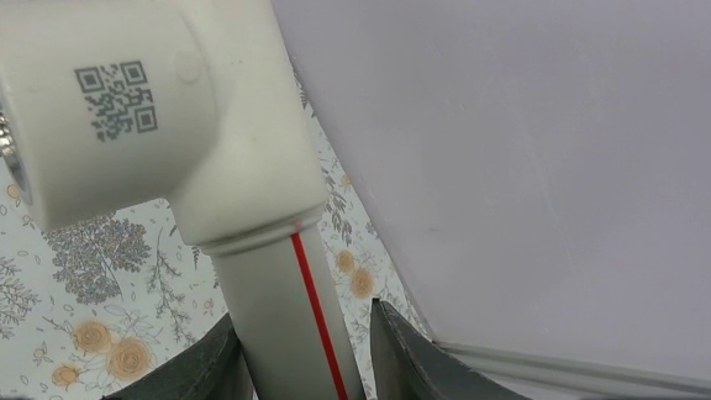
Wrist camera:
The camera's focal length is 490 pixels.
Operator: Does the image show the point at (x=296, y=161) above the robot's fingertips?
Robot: yes
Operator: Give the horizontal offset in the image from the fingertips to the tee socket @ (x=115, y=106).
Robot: 30 mm to the left
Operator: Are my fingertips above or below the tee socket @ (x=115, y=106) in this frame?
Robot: below
